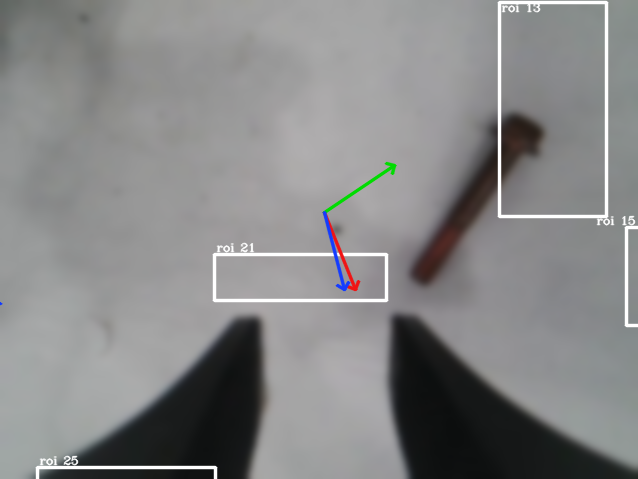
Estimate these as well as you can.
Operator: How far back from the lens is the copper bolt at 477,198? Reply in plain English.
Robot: The z-distance from the camera to the copper bolt at 477,198 is 18.9 cm.
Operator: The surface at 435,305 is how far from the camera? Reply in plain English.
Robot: From where the picture was taken, the surface at 435,305 is about 20.5 cm away.
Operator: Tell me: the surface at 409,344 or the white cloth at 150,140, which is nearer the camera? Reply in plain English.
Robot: Comparing the surface at 409,344 and the white cloth at 150,140, the smaller distance from the camera belongs to the surface at 409,344.
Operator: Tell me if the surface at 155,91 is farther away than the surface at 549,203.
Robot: yes
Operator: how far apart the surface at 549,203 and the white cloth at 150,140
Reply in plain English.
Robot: The direct distance between the surface at 549,203 and the white cloth at 150,140 works out to 17.5 cm.
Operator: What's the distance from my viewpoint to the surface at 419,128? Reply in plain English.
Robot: The surface at 419,128 has a depth from the camera of 20.5 cm.
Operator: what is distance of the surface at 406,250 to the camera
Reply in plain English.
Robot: In camera coordinates, the surface at 406,250 has a depth of 20.7 cm.
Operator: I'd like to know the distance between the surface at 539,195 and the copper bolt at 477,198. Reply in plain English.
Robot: The surface at 539,195 and the copper bolt at 477,198 sit about 2.8 cm from each other.
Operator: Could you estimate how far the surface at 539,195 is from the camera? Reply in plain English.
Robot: Seen from the camera, the surface at 539,195 lies at a depth of 19.6 cm.
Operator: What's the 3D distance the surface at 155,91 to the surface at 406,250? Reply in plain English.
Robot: The surface at 155,91 and the surface at 406,250 sit about 13.5 cm from each other.
